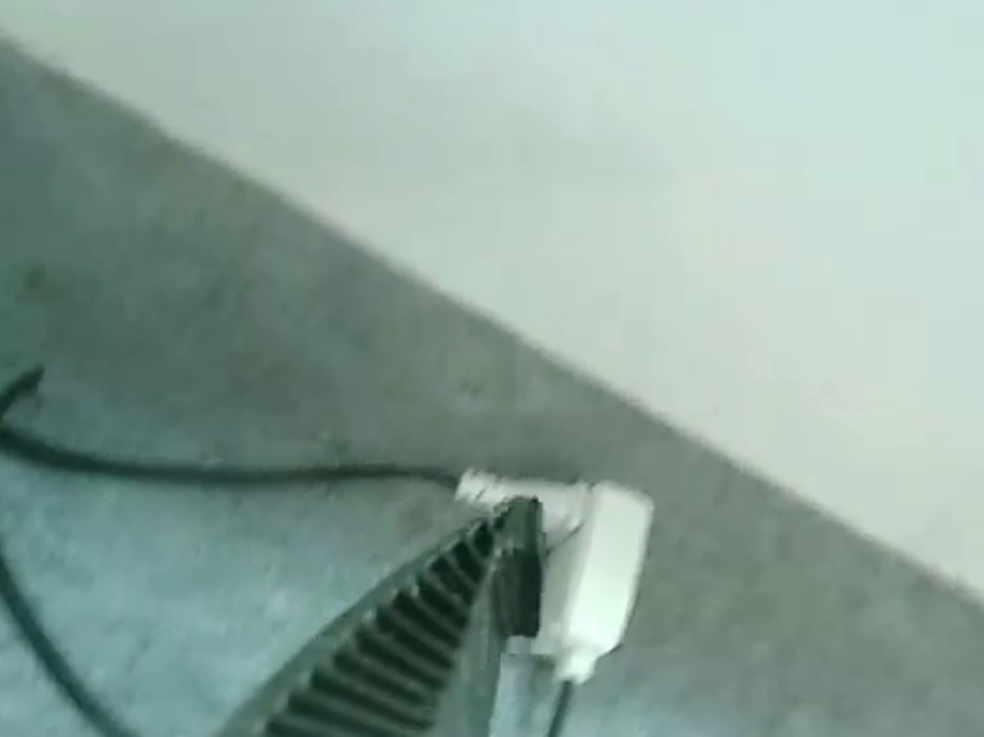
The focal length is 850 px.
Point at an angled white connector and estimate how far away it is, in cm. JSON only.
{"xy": [598, 521], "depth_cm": 24.6}
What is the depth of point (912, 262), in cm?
23.4
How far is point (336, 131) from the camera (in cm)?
26.3
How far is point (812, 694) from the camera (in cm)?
29.5
